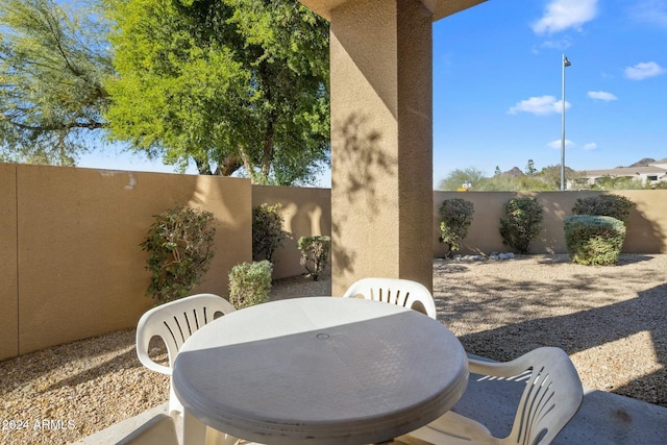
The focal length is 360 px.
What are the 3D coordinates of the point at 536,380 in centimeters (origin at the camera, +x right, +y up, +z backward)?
(75, -59, -133)

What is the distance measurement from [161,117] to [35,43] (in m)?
4.81

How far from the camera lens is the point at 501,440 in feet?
4.70

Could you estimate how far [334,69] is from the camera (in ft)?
9.76

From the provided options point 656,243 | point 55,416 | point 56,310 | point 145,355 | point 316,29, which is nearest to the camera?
point 145,355

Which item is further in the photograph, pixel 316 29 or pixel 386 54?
pixel 316 29

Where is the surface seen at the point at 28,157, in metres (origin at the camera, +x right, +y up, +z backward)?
(-9.94, 2.11, -11.66)

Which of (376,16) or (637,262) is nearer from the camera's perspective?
(376,16)

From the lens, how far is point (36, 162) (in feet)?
39.0

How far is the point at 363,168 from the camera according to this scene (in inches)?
111

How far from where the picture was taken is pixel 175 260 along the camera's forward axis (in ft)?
13.8

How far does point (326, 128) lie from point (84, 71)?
8.45 m

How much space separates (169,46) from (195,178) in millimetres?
7339

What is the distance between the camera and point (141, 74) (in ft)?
33.4

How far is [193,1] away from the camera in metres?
9.67

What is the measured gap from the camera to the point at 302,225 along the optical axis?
725cm

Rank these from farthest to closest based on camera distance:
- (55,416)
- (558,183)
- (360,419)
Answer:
(558,183), (55,416), (360,419)

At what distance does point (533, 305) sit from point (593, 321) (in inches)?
31.8

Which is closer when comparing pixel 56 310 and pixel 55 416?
pixel 55 416

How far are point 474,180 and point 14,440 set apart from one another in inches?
999

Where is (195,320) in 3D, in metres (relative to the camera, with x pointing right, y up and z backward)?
(-0.82, -0.58, -2.12)

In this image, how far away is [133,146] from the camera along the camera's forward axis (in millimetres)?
11656

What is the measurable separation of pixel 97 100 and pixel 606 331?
572 inches
